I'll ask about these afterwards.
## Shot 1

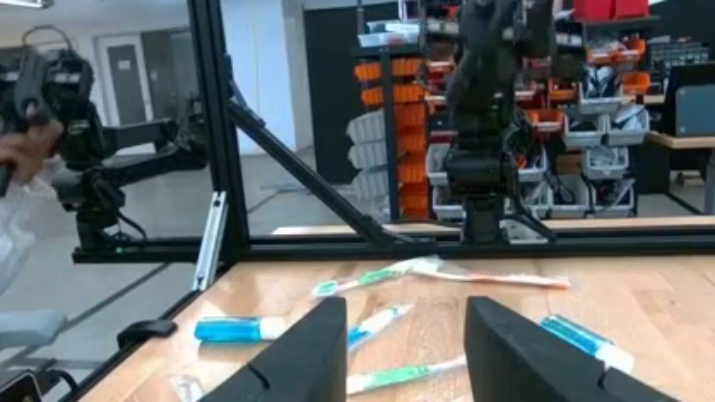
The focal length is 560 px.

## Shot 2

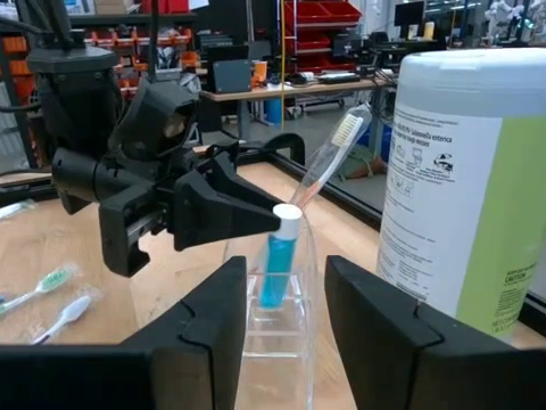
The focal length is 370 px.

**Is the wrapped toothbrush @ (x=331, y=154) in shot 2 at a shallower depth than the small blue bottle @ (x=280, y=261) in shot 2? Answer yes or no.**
No

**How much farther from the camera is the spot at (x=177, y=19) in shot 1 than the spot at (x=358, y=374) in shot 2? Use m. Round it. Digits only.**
4.73

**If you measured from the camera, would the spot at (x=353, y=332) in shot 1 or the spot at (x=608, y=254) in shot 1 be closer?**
spot at (x=353, y=332) in shot 1

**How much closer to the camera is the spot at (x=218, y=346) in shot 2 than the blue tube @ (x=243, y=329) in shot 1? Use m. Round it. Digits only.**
0.49

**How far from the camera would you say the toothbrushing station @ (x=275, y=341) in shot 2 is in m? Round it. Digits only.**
0.30

